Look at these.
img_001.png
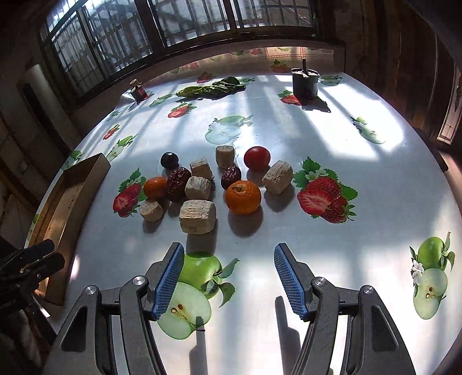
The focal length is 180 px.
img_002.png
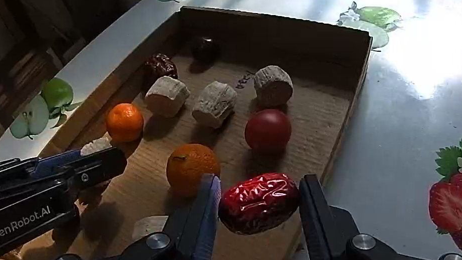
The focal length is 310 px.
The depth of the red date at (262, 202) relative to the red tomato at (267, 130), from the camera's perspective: closer.
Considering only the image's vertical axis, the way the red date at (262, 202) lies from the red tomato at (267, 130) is down.
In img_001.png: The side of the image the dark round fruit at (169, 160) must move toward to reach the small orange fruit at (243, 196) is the right.
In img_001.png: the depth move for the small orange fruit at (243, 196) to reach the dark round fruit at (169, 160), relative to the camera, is farther
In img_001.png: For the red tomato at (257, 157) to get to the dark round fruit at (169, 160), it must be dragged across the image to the left.
